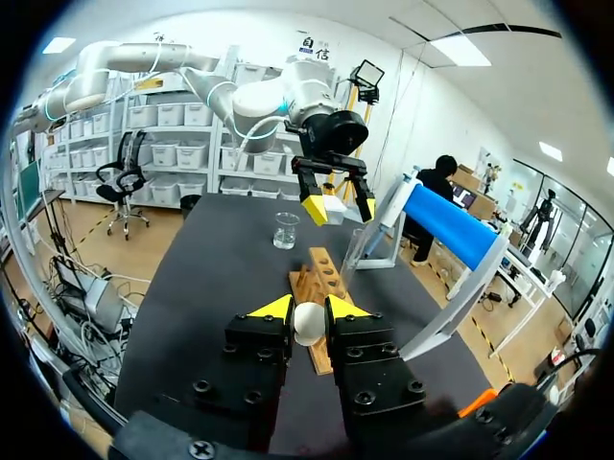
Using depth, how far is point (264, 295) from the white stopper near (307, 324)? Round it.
I'd say 32 cm.
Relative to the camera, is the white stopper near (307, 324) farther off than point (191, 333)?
no
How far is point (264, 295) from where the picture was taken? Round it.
39 cm.
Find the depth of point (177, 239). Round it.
That's 46 cm.
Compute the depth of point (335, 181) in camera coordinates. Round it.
Point (335, 181) sits about 255 cm away.
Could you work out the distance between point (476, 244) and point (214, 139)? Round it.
Looks like 200 cm.
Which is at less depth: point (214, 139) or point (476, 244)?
Point (476, 244) is the nearer one.
